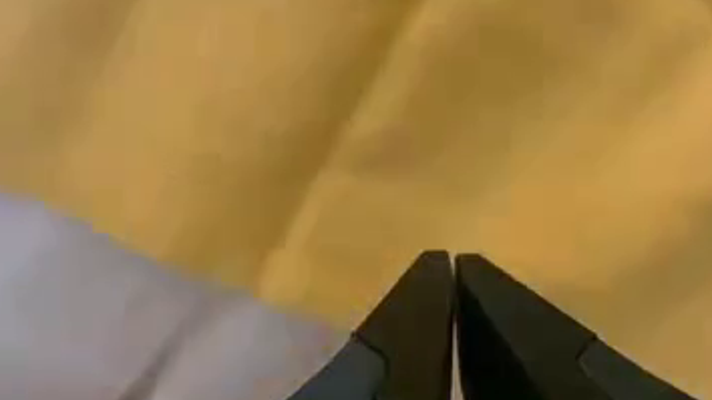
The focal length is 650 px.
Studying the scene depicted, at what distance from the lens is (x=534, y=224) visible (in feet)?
0.515

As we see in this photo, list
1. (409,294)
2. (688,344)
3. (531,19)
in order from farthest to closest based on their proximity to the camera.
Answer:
(688,344) → (531,19) → (409,294)

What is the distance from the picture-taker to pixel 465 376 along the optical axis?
92 millimetres

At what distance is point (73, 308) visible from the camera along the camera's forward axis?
15.4cm

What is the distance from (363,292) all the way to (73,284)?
0.218 feet

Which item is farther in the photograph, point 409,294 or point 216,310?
point 216,310

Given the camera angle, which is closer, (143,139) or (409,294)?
(409,294)

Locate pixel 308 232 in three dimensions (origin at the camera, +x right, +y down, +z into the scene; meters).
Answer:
(-0.011, 0.007, 0.152)

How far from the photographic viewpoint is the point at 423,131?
147 mm

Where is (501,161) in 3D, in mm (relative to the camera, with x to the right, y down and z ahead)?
(34, -9, 151)

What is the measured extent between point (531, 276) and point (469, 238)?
0.78 inches

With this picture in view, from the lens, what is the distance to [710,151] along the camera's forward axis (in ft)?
0.513

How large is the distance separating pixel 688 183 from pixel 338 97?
0.295ft

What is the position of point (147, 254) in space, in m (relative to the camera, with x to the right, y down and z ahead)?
(-0.047, 0.012, 0.152)

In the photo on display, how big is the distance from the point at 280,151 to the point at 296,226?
0.018m

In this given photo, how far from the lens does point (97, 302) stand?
0.154m

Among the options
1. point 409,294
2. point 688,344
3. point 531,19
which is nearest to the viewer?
point 409,294

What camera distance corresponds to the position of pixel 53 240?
0.488ft

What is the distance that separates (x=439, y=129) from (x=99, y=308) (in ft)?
0.291

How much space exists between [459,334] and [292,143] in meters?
0.070

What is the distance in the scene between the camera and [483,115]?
14.8cm

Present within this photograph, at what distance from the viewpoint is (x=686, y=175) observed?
157mm
